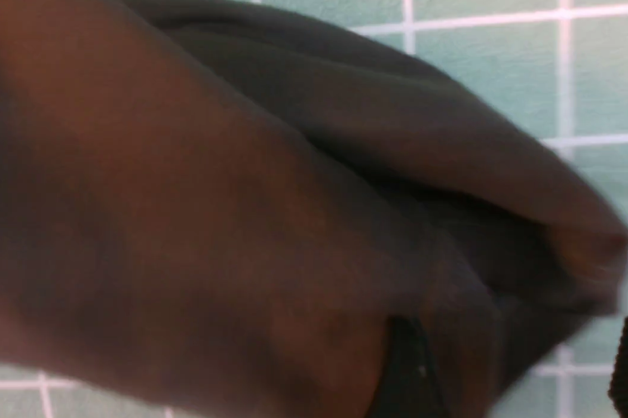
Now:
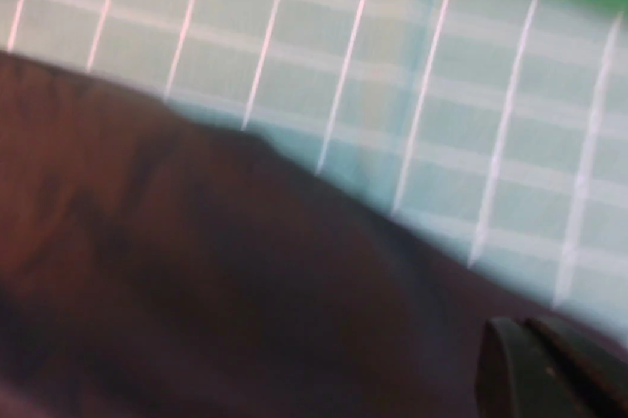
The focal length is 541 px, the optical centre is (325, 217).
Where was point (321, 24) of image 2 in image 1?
out of view
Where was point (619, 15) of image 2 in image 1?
out of view
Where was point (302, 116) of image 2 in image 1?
out of view
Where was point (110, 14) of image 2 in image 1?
out of view
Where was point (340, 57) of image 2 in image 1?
out of view
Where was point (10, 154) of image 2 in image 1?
out of view
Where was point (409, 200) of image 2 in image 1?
out of view
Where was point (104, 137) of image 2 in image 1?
out of view
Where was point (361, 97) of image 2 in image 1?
out of view
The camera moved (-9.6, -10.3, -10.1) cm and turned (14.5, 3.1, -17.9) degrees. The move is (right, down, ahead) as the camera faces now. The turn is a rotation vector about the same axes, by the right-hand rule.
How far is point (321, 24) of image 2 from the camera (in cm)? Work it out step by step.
Match in image 1: out of view, so can't triangulate
Estimated depth ≈ 28.8 cm
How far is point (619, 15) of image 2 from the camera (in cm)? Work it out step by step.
Match in image 1: out of view, so can't triangulate
Estimated depth ≈ 27.8 cm
